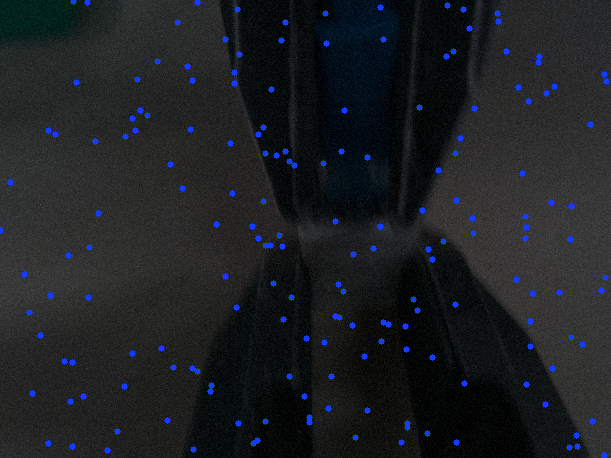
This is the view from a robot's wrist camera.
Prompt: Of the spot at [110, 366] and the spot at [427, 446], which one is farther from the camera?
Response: the spot at [110, 366]

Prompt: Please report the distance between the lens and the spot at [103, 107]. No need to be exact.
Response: 5in

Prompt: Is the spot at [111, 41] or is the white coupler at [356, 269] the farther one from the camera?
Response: the spot at [111, 41]

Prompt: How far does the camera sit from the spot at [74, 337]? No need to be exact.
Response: 4in

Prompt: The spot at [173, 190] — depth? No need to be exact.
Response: 4in

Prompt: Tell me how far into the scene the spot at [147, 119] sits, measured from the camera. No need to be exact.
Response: 5in

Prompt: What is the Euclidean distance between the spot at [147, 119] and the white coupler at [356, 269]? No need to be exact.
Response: 3in

